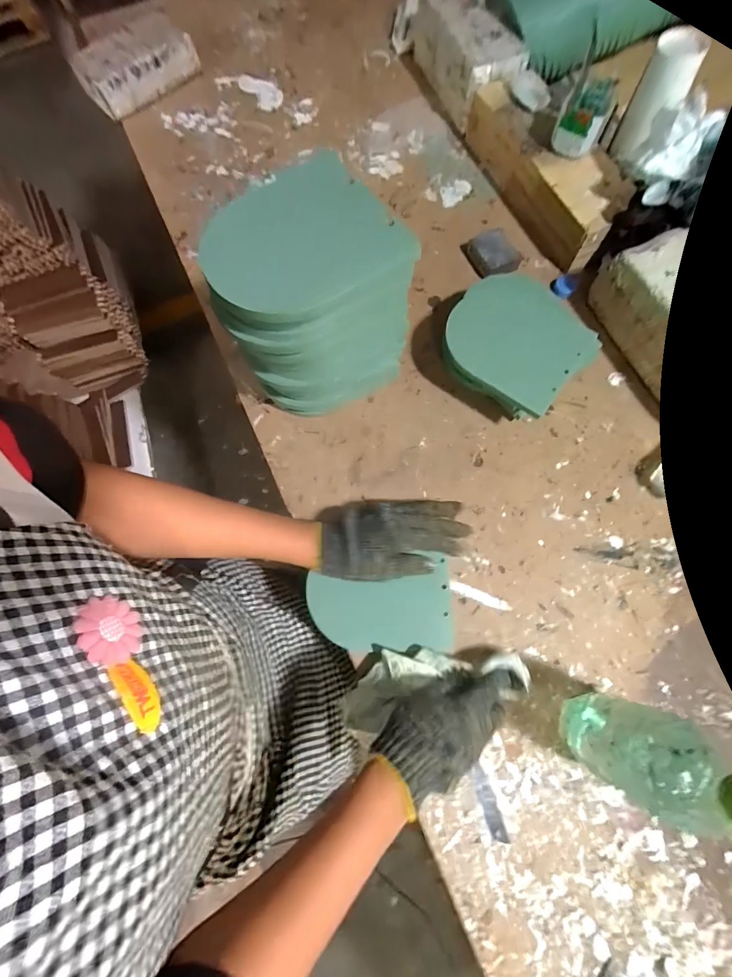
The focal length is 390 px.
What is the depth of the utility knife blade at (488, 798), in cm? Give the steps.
Edges: (476, 763), (503, 843)
Physical size ≈ 9.0 cm
Apparent size = √((503 − 476)² + (843 − 763)²) = 84 px
Distance from the camera = focal length × physical size ÷ apparent size = 390 × 9.0 ÷ 84 = 41.8 cm
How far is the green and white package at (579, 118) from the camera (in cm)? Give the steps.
Edges: (605, 78), (567, 158)
Physical size ≈ 12.3 cm
Apparent size = √((605 − 567)² + (158 − 78)²) = 89 px
Distance from the camera = focal length × physical size ÷ apparent size = 390 × 12.3 ÷ 89 = 53.9 cm
